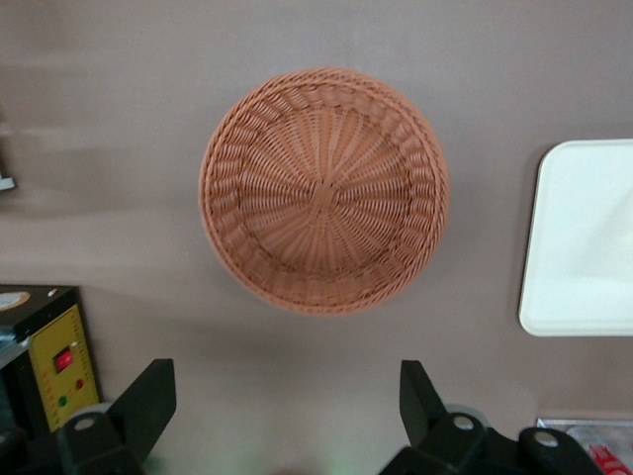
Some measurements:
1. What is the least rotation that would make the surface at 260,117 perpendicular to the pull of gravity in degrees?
Around 62°
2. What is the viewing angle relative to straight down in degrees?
Around 18°
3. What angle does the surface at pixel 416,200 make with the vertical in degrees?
Around 30°
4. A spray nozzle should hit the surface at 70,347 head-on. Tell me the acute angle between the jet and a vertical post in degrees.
Around 89°
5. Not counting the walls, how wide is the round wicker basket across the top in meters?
Around 0.274 meters
